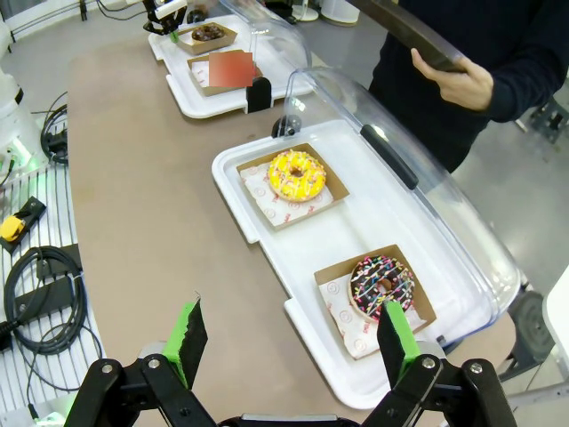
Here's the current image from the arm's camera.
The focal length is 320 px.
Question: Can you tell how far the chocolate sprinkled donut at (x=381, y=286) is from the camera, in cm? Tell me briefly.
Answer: Depth: 42.2 centimeters.

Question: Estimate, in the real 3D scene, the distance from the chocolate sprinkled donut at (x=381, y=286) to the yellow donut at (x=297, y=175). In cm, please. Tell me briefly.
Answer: About 22.1 centimeters apart.

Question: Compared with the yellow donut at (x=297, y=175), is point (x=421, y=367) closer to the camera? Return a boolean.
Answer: true

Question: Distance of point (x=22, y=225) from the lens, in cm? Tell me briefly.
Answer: Point (x=22, y=225) sits about 56.8 centimeters away.

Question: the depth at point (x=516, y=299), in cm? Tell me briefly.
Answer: About 108.9 centimeters from the camera.

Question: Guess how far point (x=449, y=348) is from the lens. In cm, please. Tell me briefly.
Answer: I'd estimate 38.3 centimeters.

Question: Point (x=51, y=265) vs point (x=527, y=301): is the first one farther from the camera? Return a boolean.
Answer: false

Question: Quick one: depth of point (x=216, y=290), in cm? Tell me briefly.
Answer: 43.6 centimeters, roughly.

